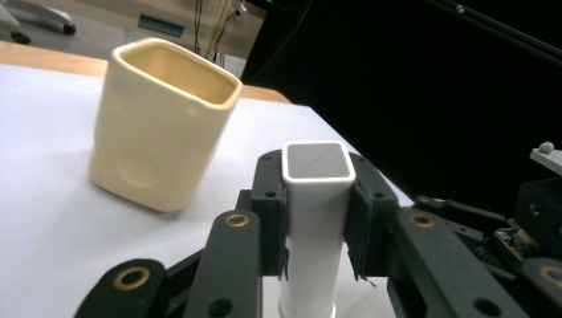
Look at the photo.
(1) Compare the depth of the spot at x=354, y=228 and the spot at x=119, y=110; which is closer to the camera? Reply in plain English.
Solution: Between the spot at x=354, y=228 and the spot at x=119, y=110, the one closer to the camera is the spot at x=354, y=228.
(2) Say which is more distant from the camera: the spot at x=361, y=77 or the spot at x=293, y=89. Reply in plain English.
Solution: Looking at the spot at x=361, y=77 and the spot at x=293, y=89, the one further back is the spot at x=293, y=89.
(3) i need the depth for the spot at x=284, y=27
In m, please. No need to be exact. Reply in plain English.
Solution: Along the camera's viewing axis, the spot at x=284, y=27 is 1.4 m out.
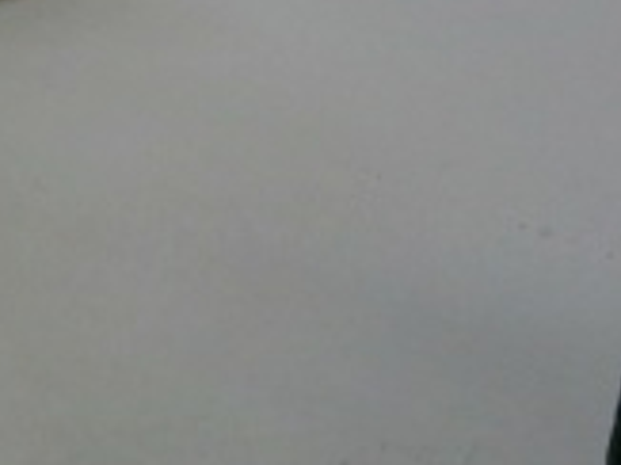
(4) Compare the depth of the spot at x=108, y=36 and the spot at x=85, y=257; which is closer to the camera? Reply in plain English.
Solution: Between the spot at x=108, y=36 and the spot at x=85, y=257, the one closer to the camera is the spot at x=85, y=257.
(5) Say which is more distant from the camera: the spot at x=219, y=363 or the spot at x=283, y=43. Reply in plain English.
Solution: Looking at the spot at x=219, y=363 and the spot at x=283, y=43, the one further back is the spot at x=283, y=43.
(6) i need the depth for the spot at x=260, y=17
In m, please. No need to be exact. Reply in plain English.
Solution: Along the camera's viewing axis, the spot at x=260, y=17 is 0.3 m out.
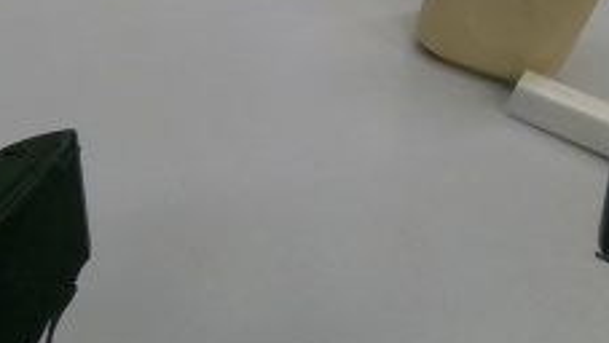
(7) Compare the depth of the spot at x=433, y=172 and the spot at x=454, y=282; which is closer to the camera? Reply in plain English.
Solution: Between the spot at x=433, y=172 and the spot at x=454, y=282, the one closer to the camera is the spot at x=454, y=282.
(8) Say which is more distant from the camera: the spot at x=240, y=52 or the spot at x=594, y=312. Reply in plain English.
Solution: Looking at the spot at x=240, y=52 and the spot at x=594, y=312, the one further back is the spot at x=240, y=52.
(9) i need the depth for the spot at x=398, y=79
In m, please. No need to be exact. Reply in plain English.
Solution: Along the camera's viewing axis, the spot at x=398, y=79 is 0.3 m out.
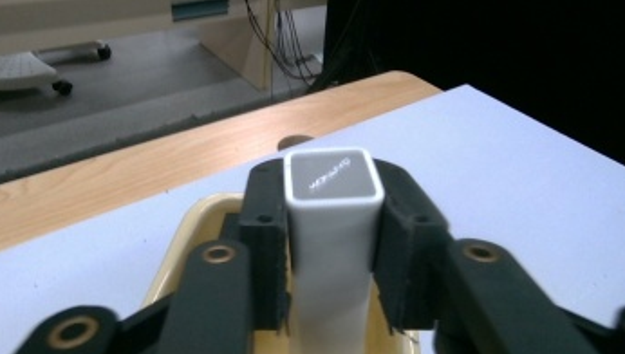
(10) Compare the depth of the spot at x=307, y=239 and the spot at x=568, y=271; which is closer to the camera? Reply in plain English.
Solution: Between the spot at x=307, y=239 and the spot at x=568, y=271, the one closer to the camera is the spot at x=307, y=239.
(11) Say which is more distant from the camera: the spot at x=4, y=163 or the spot at x=158, y=76. Reply in plain English.
Solution: Looking at the spot at x=4, y=163 and the spot at x=158, y=76, the one further back is the spot at x=158, y=76.
(12) i need the depth for the spot at x=206, y=69
In m, please. No need to be exact. Reply in plain English.
Solution: Along the camera's viewing axis, the spot at x=206, y=69 is 1.8 m out.
